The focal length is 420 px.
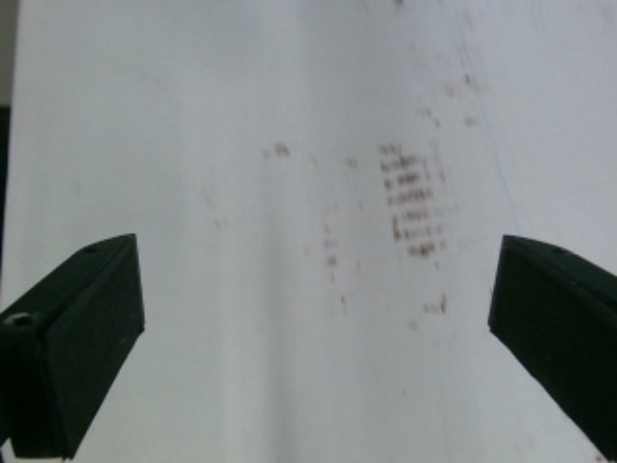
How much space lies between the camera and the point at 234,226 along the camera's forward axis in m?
0.241

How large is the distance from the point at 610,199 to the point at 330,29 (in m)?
0.210

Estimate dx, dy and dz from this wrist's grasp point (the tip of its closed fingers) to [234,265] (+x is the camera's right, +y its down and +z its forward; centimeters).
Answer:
(-4.2, 1.3, 12.2)

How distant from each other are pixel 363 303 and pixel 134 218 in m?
0.140

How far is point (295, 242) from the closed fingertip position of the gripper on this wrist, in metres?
0.131

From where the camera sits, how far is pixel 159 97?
0.839 ft

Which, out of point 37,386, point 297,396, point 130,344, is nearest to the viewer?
point 37,386

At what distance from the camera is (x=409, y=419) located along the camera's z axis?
0.226 metres

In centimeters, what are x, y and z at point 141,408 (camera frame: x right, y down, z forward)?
(-8.6, 9.1, 21.0)

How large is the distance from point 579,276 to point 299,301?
0.549ft

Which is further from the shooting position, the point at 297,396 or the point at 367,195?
the point at 367,195

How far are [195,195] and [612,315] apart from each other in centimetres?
21.0

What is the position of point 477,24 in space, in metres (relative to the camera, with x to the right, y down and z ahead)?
(0.117, -0.145, 0.301)

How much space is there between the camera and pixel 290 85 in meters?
0.269

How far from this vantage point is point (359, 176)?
0.851 feet

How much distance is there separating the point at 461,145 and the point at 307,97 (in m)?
0.103

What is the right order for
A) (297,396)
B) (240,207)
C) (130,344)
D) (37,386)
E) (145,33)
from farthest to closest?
(145,33)
(240,207)
(297,396)
(130,344)
(37,386)

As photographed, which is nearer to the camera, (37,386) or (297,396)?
(37,386)

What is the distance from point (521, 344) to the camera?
3.61 inches

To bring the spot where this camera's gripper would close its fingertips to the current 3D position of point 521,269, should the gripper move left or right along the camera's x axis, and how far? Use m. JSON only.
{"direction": "right", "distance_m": 0.044}

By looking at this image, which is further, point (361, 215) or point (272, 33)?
point (272, 33)

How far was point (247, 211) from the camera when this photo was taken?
0.244 meters

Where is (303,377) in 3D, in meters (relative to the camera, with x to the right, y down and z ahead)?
(-0.003, 0.078, 0.224)

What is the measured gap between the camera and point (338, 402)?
22.4 centimetres

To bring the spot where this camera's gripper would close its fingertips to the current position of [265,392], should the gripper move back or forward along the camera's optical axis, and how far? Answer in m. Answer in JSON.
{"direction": "forward", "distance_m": 0.107}

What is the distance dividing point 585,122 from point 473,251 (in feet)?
0.411

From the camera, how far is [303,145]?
26.0 centimetres
